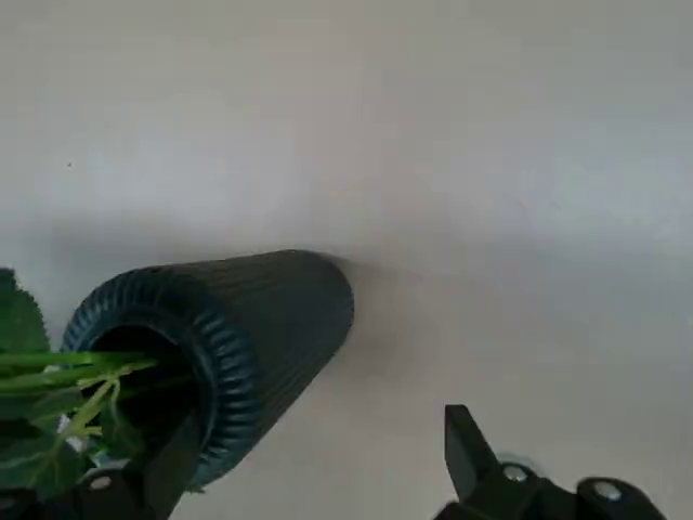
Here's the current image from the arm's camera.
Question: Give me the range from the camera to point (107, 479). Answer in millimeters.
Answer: Roughly 97 mm

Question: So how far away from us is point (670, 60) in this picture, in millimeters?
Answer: Roughly 282 mm

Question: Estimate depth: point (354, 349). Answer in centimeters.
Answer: Roughly 34.2 cm

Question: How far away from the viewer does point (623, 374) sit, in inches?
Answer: Roughly 11.8 in

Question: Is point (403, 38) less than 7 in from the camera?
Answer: Nope

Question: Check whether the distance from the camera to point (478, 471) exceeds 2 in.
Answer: Yep

